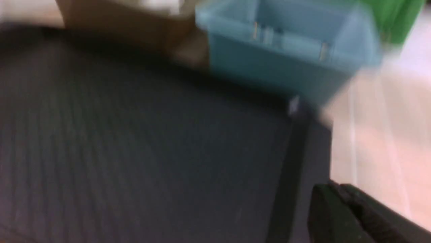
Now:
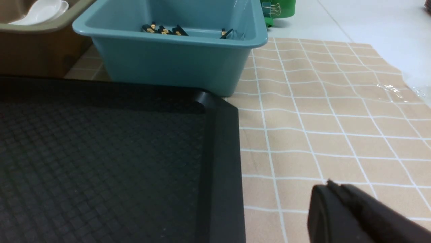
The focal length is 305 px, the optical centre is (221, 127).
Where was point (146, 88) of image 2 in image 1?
[239, 90]
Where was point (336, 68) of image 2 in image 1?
out of view
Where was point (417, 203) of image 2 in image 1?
out of view
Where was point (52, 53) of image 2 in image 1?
[166, 37]
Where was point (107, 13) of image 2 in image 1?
[224, 12]
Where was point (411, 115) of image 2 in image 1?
out of view
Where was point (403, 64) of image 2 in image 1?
out of view
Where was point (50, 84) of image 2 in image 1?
[156, 64]
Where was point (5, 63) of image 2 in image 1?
[124, 35]
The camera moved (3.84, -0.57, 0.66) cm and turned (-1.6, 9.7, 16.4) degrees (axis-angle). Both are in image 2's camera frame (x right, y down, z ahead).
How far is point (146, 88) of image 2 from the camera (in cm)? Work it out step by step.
In image 1: (239, 90)
Lens distortion: small
Corrected for the turn = (239, 90) rotated by (1.6, -9.7, -16.4) degrees = (175, 85)
Disparity in x = 175 - 146 = 29 px
Pixels from centre = 175 - 221 = -46 px
Depth = (focal length * move right - pixels from centre * move ahead) / disparity = (305 * 3.84 - (-46) * 0.66) / 29 = (1171.2 - (-30.36)) / 29 = 1201.56 / 29 = 41.4 cm
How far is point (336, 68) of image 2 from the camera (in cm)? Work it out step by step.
In image 1: out of view, so can't triangulate
Depth ~ 55.6 cm
